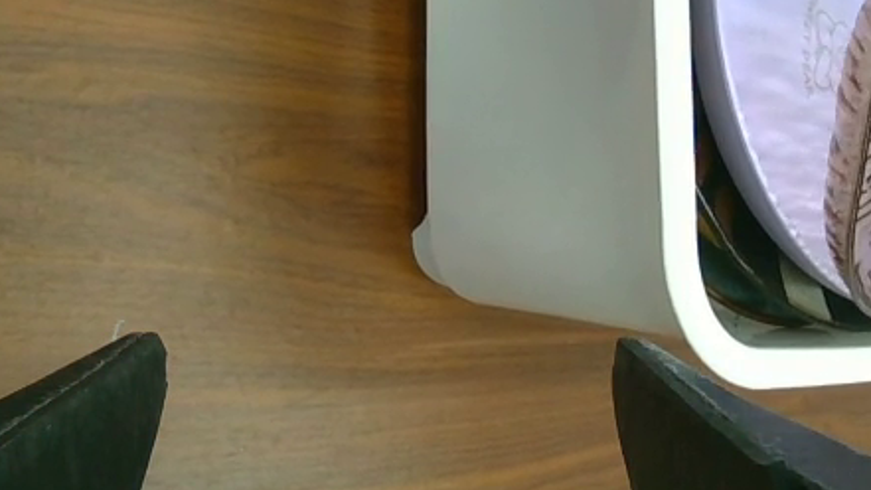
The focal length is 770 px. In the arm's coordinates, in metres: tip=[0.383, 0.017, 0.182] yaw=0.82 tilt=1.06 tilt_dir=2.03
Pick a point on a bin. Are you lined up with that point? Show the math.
Bin: pixel (546, 40)
Going straight down, the gripper lands at: (158, 331)
Error right in the picture ≈ 0.094 m
Error up in the picture ≈ 0.099 m
Picture right, in the arm's axes = (cos(yaw), sin(yaw)) = (cos(0.82), sin(0.82)) = (0.682, 0.731)
Picture up, in the arm's axes = (-sin(yaw), cos(yaw)) = (-0.731, 0.682)
Move = error right × picture right + error up × picture up = 0.094 × (0.682, 0.731) + 0.099 × (-0.731, 0.682) = (-0.008, 0.136) m
Goal = tip + move = (0.383, 0.017) + (-0.008, 0.136) = (0.375, 0.153) m
Distance to move = √((-0.008)² + 0.136²) = 0.136 m
Lined up (within 0.02 m)? 0.136 ≥ 0.02, so no
